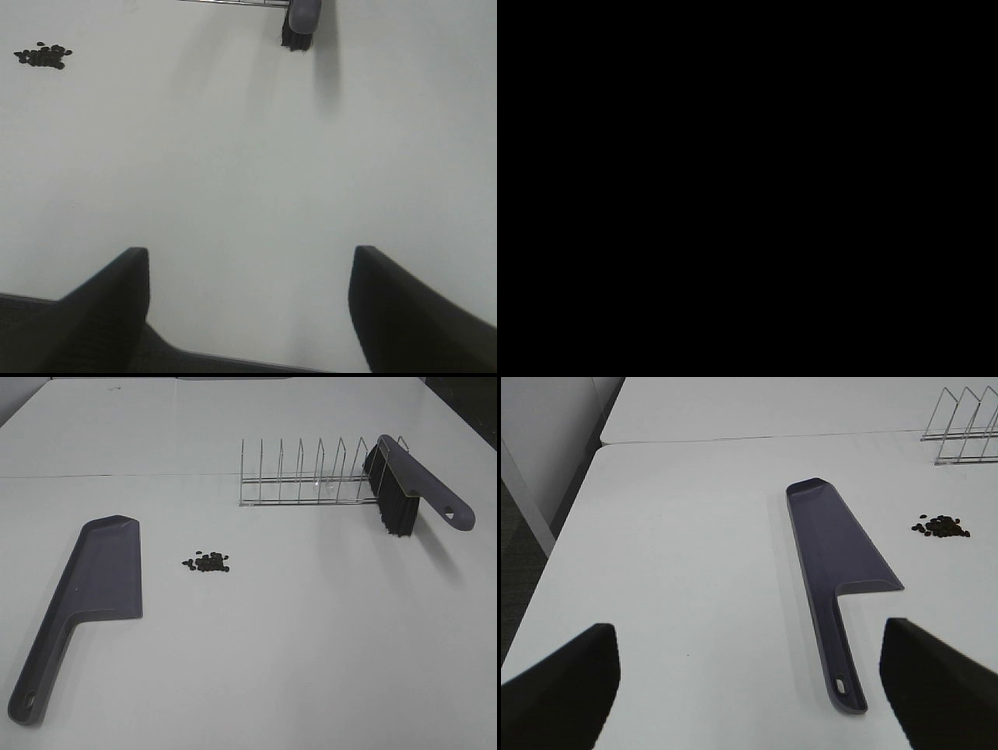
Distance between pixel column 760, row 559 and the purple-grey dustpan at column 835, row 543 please roughly 0.104 m
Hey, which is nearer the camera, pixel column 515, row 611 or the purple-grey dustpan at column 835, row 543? the purple-grey dustpan at column 835, row 543
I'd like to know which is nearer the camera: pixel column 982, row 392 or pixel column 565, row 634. pixel column 565, row 634
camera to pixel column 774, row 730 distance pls roughly 0.359 m
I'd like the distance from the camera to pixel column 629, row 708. roughly 0.377 m
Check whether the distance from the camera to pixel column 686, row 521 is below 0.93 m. yes
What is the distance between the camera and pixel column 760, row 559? roughly 0.497 m
